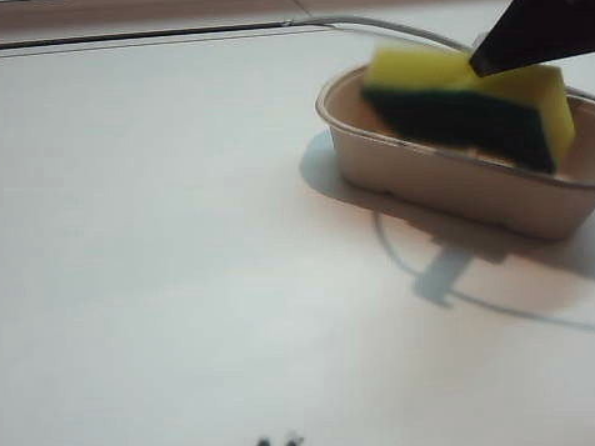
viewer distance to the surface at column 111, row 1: 0.639 m
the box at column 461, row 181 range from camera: 0.311 m
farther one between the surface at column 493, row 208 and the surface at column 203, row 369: the surface at column 493, row 208
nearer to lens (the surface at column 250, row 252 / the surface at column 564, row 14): the surface at column 564, row 14
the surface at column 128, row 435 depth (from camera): 0.225 m
